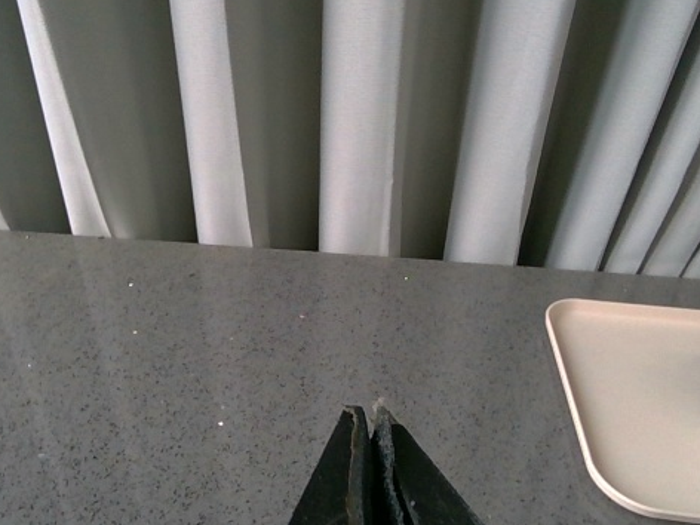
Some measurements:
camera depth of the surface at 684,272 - 61 cm
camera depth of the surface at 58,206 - 64 cm
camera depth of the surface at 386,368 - 46 cm
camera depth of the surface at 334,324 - 51 cm
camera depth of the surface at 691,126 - 51 cm
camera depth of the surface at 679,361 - 49 cm
